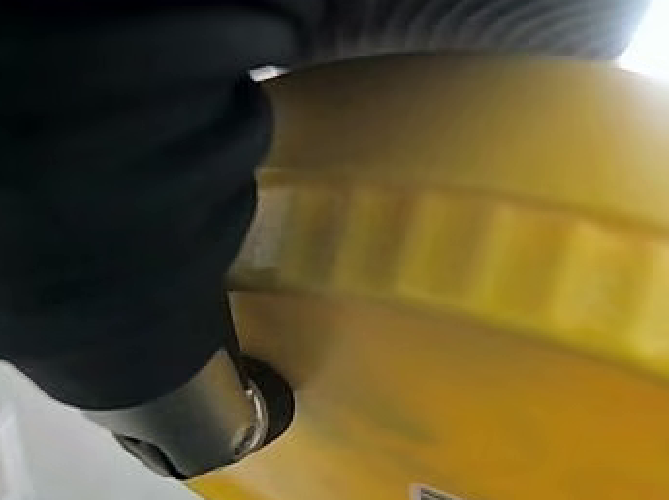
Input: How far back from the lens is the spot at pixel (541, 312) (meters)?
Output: 0.067 m
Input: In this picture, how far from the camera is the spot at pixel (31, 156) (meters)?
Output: 0.056 m
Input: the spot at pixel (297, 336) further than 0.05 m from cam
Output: yes
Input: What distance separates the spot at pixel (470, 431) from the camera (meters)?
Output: 0.114 m
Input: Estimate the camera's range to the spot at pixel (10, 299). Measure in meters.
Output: 0.065 m
